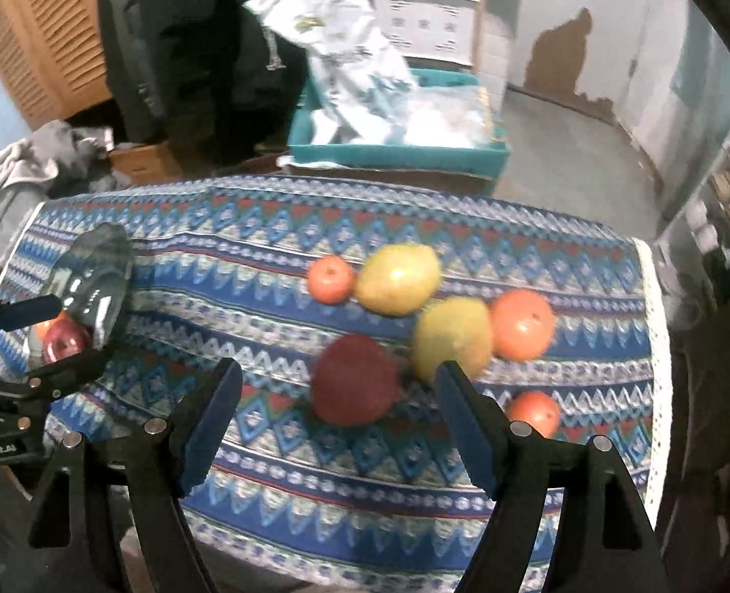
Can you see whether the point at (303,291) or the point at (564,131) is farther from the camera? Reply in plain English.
the point at (564,131)
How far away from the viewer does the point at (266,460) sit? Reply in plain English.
The depth is 235 millimetres.
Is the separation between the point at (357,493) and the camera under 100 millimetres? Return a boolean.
false
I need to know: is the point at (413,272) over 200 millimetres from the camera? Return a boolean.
true
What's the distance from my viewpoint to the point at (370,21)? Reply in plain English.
Looks like 403 millimetres.
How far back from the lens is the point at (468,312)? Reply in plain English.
It's 241 millimetres away.
